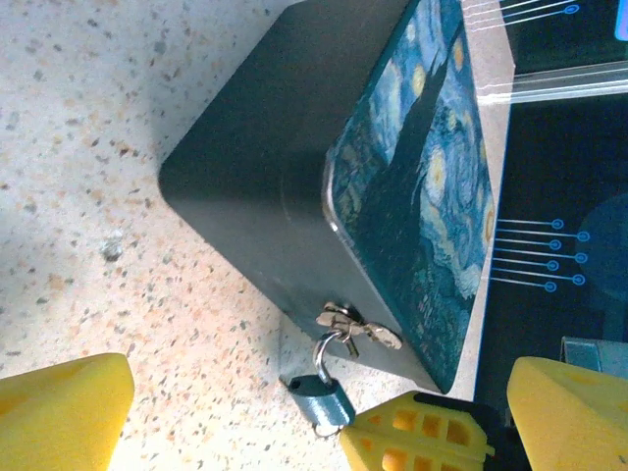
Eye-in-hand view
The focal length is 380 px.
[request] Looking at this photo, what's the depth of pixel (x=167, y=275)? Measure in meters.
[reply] 0.143 meters
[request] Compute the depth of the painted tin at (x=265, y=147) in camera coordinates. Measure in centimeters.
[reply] 11.1 centimeters
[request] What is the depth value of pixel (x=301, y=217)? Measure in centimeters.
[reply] 10.0 centimeters
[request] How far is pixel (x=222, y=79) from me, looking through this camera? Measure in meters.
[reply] 0.155 meters
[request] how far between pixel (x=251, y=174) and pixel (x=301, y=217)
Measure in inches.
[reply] 0.8 inches
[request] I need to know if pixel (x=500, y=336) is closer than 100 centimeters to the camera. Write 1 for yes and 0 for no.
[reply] 1
